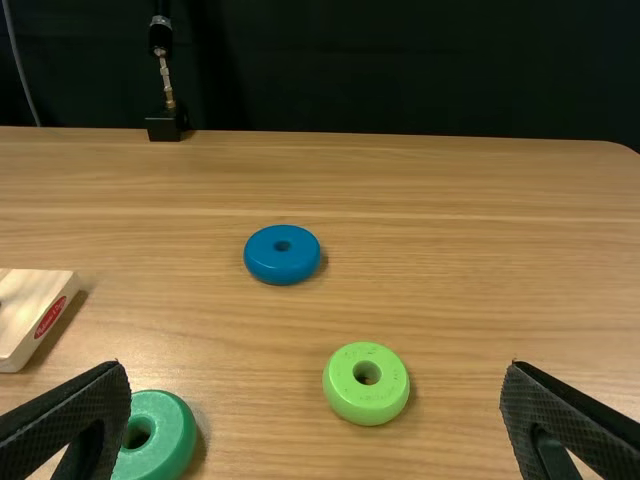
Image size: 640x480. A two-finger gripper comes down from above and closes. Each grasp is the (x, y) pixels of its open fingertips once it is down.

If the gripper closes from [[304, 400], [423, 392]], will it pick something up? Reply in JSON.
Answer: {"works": true}

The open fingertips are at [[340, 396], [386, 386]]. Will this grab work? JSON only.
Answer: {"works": false, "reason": "too_narrow"}

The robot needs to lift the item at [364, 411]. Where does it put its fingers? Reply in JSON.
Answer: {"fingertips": [[307, 377], [424, 404]]}

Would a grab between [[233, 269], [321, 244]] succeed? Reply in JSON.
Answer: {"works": true}

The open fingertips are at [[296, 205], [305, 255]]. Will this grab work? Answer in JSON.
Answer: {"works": false, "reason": "finger_hits_object"}

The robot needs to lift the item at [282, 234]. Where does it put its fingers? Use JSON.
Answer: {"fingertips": [[233, 261], [330, 257]]}

